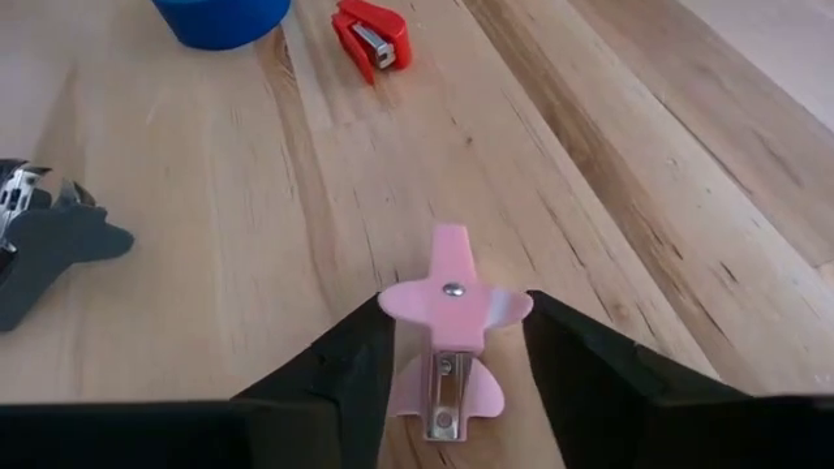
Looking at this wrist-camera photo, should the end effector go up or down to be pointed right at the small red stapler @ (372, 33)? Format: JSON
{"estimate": "up"}

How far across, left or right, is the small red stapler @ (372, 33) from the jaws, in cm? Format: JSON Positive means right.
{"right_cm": -3.3}

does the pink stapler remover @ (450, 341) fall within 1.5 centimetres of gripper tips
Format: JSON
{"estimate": false}

